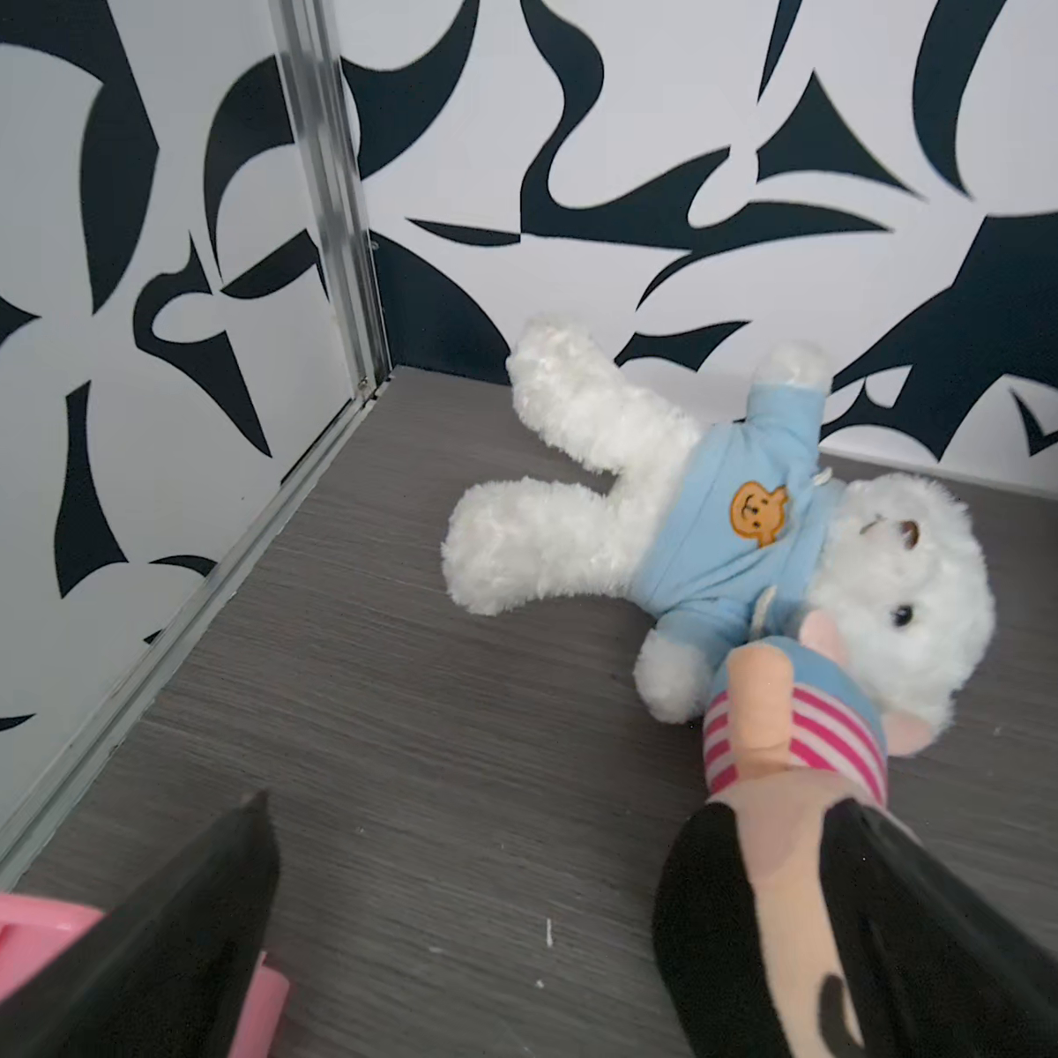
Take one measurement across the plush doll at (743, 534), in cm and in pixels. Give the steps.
True size ≈ 27.7 cm
Edge pixels: (455, 509), (982, 555)
Apparent size = √((982 - 455)² + (555 - 509)²) = 529 px
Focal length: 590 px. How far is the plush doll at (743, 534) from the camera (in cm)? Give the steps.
Distance = focal length · true size / apparent size = 590 · 27.7 / 529 = 30.9 cm
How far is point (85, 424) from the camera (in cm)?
33.9
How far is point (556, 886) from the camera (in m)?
0.28
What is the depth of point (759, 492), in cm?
31.7
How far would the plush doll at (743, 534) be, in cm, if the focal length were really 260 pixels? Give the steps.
Distance = focal length · true size / apparent size = 260 · 27.7 / 529 = 13.6 cm
